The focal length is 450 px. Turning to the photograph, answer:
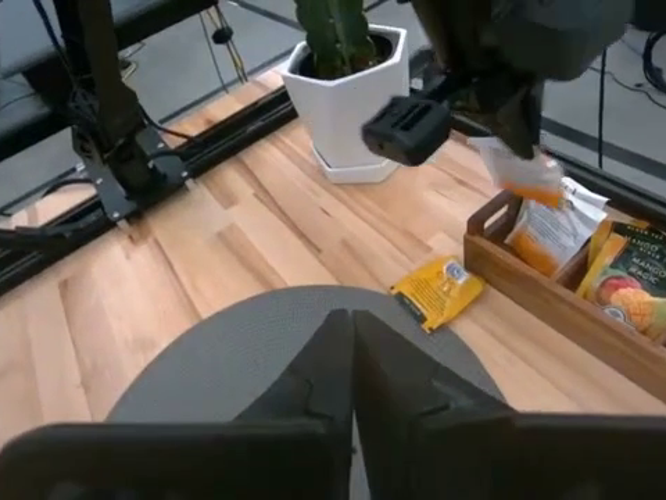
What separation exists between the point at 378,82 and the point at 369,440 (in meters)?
0.432

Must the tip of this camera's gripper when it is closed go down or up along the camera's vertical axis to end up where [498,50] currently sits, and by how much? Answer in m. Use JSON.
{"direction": "up", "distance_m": 0.128}

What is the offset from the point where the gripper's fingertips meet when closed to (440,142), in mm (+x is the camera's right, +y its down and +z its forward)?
(56, -80, 151)

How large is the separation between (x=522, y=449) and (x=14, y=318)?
0.649m

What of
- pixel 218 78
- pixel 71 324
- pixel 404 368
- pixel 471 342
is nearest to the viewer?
pixel 404 368

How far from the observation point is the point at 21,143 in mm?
799

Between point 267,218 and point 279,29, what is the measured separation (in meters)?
2.889

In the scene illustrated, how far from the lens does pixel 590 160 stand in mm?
1627

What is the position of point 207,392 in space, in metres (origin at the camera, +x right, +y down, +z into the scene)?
(-0.117, 0.132, 0.409)

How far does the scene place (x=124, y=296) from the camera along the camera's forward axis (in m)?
0.519

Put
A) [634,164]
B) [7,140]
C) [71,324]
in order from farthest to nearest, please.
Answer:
[634,164] → [7,140] → [71,324]

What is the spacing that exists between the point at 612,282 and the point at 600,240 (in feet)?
0.111

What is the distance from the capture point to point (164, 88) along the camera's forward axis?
2.931 m

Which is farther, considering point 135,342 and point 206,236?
point 206,236

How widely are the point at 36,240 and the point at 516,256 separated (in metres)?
0.573

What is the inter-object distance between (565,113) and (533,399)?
1.792 metres

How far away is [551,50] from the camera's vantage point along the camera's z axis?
8.84 inches

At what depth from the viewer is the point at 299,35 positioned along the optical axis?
2912 millimetres

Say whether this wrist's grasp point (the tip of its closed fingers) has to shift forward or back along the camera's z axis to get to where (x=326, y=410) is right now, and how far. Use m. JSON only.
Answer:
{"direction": "back", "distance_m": 0.049}

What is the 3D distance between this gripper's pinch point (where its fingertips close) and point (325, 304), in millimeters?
340

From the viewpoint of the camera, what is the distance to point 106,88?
0.489 metres

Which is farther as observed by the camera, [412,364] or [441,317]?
[441,317]

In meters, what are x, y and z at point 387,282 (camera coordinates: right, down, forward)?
(0.054, 0.032, 0.451)

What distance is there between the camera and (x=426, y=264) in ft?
1.464

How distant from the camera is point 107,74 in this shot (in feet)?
1.564

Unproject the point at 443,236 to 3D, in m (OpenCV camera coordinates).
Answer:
(0.114, -0.014, 0.475)

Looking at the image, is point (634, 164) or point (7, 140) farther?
point (634, 164)
